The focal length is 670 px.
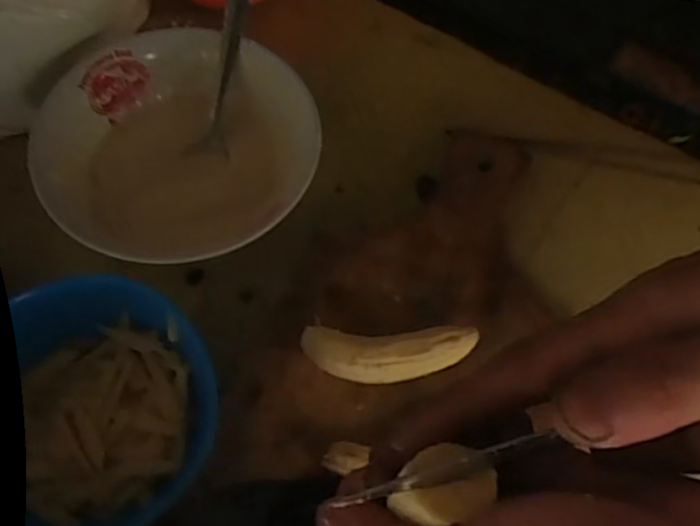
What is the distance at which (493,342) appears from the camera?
37.5 centimetres

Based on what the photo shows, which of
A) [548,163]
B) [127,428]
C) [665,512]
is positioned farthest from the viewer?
[548,163]

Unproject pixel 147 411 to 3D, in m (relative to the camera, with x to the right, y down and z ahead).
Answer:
(-0.104, 0.076, 0.344)

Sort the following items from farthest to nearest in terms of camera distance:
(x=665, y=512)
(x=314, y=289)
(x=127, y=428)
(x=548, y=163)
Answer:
(x=548, y=163) > (x=314, y=289) > (x=127, y=428) > (x=665, y=512)

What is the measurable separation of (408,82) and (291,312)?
0.669 feet

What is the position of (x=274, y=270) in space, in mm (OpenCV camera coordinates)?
(-45, 4, 401)

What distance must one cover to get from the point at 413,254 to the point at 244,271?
0.336 ft

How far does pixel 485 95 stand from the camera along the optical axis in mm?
481

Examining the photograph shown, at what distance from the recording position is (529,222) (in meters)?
0.422

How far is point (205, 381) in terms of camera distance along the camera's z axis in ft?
1.105

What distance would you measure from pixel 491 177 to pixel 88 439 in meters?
0.282

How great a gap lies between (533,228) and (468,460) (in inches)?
10.26

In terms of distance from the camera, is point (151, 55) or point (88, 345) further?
point (151, 55)

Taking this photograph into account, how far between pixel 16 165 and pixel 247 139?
16.8 cm

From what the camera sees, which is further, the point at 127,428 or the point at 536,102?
the point at 536,102

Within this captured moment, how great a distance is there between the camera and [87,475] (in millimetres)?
331

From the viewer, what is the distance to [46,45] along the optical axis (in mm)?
415

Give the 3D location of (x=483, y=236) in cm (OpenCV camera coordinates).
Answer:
(8.2, -1.6, 41.2)

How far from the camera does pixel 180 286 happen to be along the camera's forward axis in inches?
15.96

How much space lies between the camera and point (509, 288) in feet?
1.295

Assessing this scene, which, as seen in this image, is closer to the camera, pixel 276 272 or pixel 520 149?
pixel 276 272

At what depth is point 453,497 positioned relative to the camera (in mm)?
182

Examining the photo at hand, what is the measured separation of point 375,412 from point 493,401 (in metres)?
0.173
